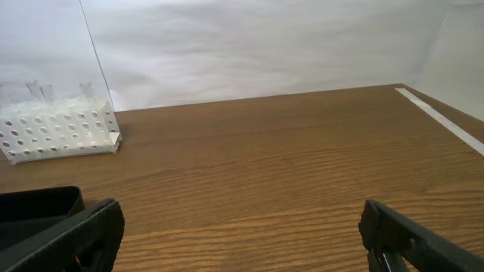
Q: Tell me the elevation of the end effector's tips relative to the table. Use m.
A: Approximately 0.173 m
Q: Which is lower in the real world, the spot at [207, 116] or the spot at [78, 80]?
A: The spot at [207, 116]
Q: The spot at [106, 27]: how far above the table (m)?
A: Approximately 0.189 m
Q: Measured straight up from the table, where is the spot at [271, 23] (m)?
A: Approximately 0.176 m
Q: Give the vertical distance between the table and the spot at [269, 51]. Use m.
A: Approximately 0.114 m
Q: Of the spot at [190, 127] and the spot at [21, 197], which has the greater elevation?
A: The spot at [21, 197]
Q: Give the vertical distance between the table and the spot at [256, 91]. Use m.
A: Approximately 0.017 m
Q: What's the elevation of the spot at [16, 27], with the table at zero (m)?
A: Approximately 0.198 m
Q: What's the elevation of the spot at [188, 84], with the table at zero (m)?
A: Approximately 0.053 m
